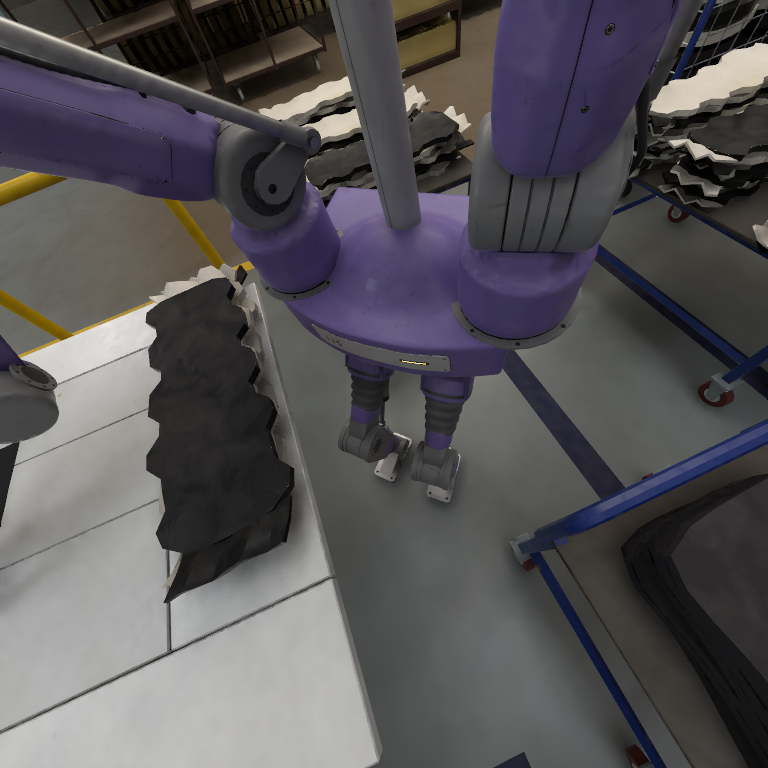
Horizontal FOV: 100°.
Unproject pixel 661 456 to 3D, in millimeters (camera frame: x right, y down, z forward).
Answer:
(921, 240, 1060)

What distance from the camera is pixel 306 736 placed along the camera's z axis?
0.324m

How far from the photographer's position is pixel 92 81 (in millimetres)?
289

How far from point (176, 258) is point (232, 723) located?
2.488 m

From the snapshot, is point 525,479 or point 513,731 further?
point 525,479

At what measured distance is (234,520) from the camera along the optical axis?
0.390 metres

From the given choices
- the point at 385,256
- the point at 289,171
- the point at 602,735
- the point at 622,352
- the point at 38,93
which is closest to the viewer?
the point at 38,93

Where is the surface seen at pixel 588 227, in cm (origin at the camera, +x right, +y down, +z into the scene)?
(16.8, -12.9, 26.3)

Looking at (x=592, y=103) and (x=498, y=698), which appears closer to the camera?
(x=592, y=103)

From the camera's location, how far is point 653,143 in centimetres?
93.5

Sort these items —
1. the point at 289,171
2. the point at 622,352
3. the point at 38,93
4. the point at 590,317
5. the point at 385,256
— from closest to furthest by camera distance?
the point at 38,93 → the point at 289,171 → the point at 385,256 → the point at 622,352 → the point at 590,317

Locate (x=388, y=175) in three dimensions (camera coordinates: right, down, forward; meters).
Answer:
(0.005, -0.251, 0.385)

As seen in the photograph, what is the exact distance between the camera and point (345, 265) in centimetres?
50.2

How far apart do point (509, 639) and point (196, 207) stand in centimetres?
313.4

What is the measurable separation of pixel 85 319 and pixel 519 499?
8.505 feet

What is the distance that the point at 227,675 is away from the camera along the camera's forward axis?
36.0 cm

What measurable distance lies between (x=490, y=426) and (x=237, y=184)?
108.9cm

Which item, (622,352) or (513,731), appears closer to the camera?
(513,731)

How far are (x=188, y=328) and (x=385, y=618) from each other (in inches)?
38.20

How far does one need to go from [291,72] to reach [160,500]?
491.5 cm

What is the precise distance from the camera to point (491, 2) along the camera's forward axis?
11.938 ft

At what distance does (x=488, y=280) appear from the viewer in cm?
34.5

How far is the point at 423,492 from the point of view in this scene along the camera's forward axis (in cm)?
113.2
